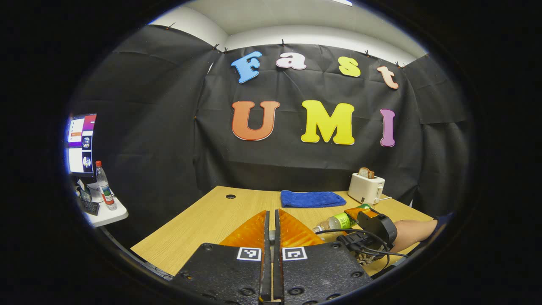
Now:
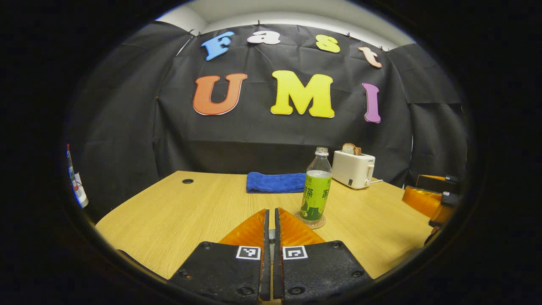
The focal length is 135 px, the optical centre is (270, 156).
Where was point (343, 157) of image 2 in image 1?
[359, 180]
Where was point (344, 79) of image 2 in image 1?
[364, 105]
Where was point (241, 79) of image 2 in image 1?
[274, 107]
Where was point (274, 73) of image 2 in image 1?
[304, 103]
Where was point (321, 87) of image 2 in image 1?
[344, 116]
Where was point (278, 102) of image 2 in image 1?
[307, 131]
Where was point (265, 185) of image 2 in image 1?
[296, 201]
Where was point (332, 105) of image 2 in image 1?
[352, 133]
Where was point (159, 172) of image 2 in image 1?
[199, 186]
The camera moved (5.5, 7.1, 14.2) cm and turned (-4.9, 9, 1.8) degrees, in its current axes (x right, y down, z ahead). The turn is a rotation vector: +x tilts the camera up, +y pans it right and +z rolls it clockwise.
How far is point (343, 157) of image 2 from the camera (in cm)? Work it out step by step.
In image 1: (359, 180)
Lens distortion: too large to triangulate
Depth by eye ~ 54.7 cm
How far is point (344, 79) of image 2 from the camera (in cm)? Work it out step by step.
In image 1: (364, 105)
Lens distortion: too large to triangulate
Depth by eye ~ 61.7 cm
